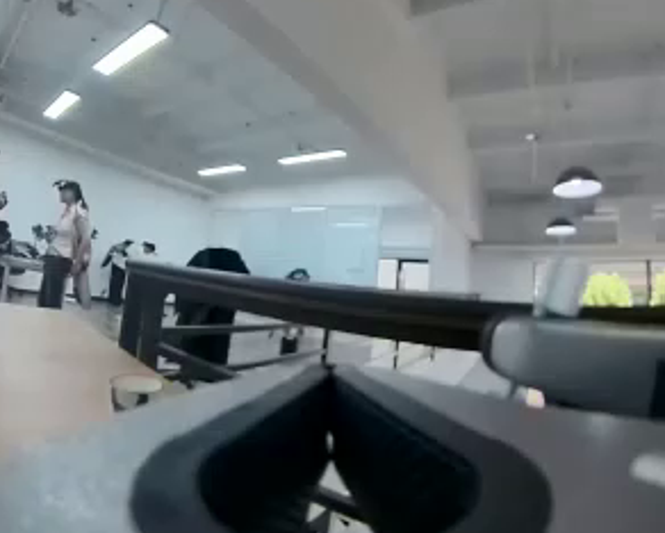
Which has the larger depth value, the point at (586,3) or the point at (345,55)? point at (586,3)
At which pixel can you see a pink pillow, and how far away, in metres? Not in frame
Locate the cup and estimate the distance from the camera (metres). (133,390), 0.4 m
